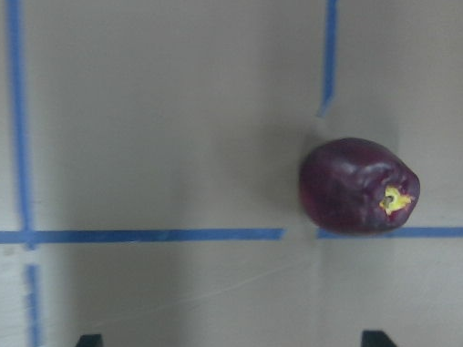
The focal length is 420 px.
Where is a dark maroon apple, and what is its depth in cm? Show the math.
Location: (356, 188)
Opposite edges: (299, 186), (419, 186)
Apparent span = 419 - 299 = 120 px
Actual span ≈ 8.5 cm
Depth = focal length · actual span / apparent span = 420 · 8.5 / 120 = 29.8 cm
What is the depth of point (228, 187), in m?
0.347
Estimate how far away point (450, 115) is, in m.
0.370
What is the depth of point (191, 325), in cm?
35.8
